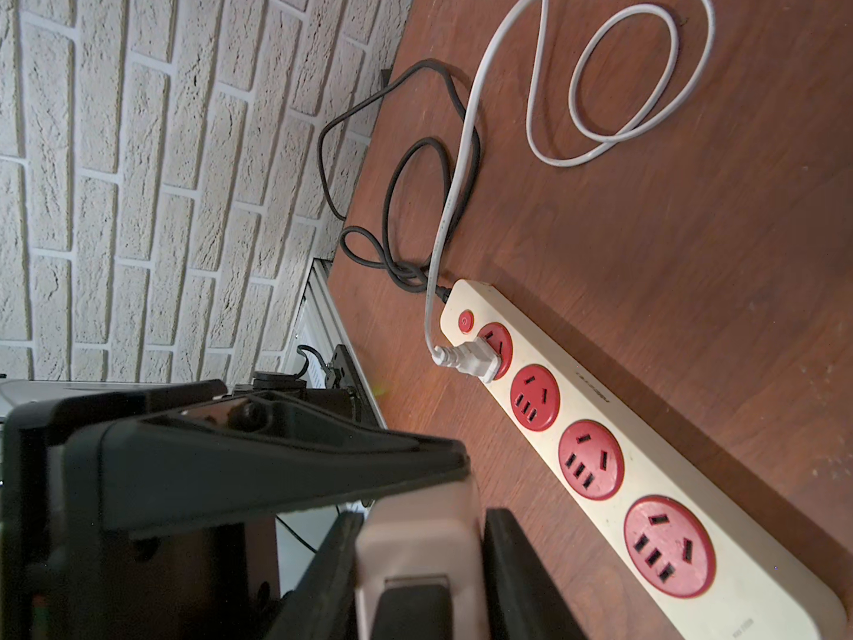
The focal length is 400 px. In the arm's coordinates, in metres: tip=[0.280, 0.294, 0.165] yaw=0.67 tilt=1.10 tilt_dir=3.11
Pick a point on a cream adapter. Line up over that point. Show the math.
Cream adapter: pixel (409, 573)
Spot straight below the gripper: (717, 460)
Offset right in the picture ≈ 0.021 m (measured parallel to the ground, though from here the point appears left of the landing spot)
Offset up in the picture ≈ 0.004 m
Picture right, in the arm's axes = (cos(yaw), sin(yaw)) = (cos(0.67), sin(0.67)) = (0.784, 0.621)
Picture up, in the arm's axes = (-sin(yaw), cos(yaw)) = (-0.621, 0.784)
Move = offset right * picture right + offset up * picture up = 0.021 * (0.784, 0.621) + 0.004 * (-0.621, 0.784) = (0.014, 0.016) m
New position = tip + move = (0.280, 0.294) + (0.014, 0.016) = (0.294, 0.310) m
Length of the move = sqrt(0.014^2 + 0.016^2) = 0.021 m
Lined up already (within 0.02 m)? 0.021 >= 0.02, so no
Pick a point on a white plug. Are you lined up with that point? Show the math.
White plug: pixel (473, 358)
Spot straight below the gripper: (717, 460)
Offset right in the picture ≈ -0.118 m
Offset up in the picture ≈ 0.045 m
Picture right, in the arm's axes = (cos(yaw), sin(yaw)) = (cos(0.67), sin(0.67)) = (0.784, 0.621)
Picture up, in the arm's axes = (-sin(yaw), cos(yaw)) = (-0.621, 0.784)
Move = offset right * picture right + offset up * picture up = -0.118 * (0.784, 0.621) + 0.045 * (-0.621, 0.784) = (-0.120, -0.038) m
New position = tip + move = (0.280, 0.294) + (-0.120, -0.038) = (0.160, 0.256) m
Length of the move = sqrt((-0.120)^2 + (-0.038)^2) = 0.126 m
Lined up (within 0.02 m)? 0.126 >= 0.02, so no
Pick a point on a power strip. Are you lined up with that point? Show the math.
Power strip: pixel (585, 385)
Spot straight below the gripper: (717, 460)
Offset right in the picture ≈ -0.053 m
Offset up in the picture ≈ 0.031 m
Picture right, in the arm's axes = (cos(yaw), sin(yaw)) = (cos(0.67), sin(0.67)) = (0.784, 0.621)
Picture up, in the arm's axes = (-sin(yaw), cos(yaw)) = (-0.621, 0.784)
Move = offset right * picture right + offset up * picture up = -0.053 * (0.784, 0.621) + 0.031 * (-0.621, 0.784) = (-0.061, -0.009) m
New position = tip + move = (0.280, 0.294) + (-0.061, -0.009) = (0.219, 0.285) m
Length of the move = sqrt((-0.061)^2 + (-0.009)^2) = 0.062 m
Lined up (within 0.02 m)? 0.062 >= 0.02, so no
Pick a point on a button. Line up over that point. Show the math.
Button: pixel (465, 320)
Spot straight below the gripper: (717, 460)
Offset right in the picture ≈ -0.149 m
Offset up in the picture ≈ 0.073 m
Picture right, in the arm's axes = (cos(yaw), sin(yaw)) = (cos(0.67), sin(0.67)) = (0.784, 0.621)
Picture up, in the arm's axes = (-sin(yaw), cos(yaw)) = (-0.621, 0.784)
Move = offset right * picture right + offset up * picture up = -0.149 * (0.784, 0.621) + 0.073 * (-0.621, 0.784) = (-0.162, -0.035) m
New position = tip + move = (0.280, 0.294) + (-0.162, -0.035) = (0.118, 0.259) m
Length of the move = sqrt((-0.162)^2 + (-0.035)^2) = 0.166 m
Lined up already (within 0.02 m)? 0.166 >= 0.02, so no
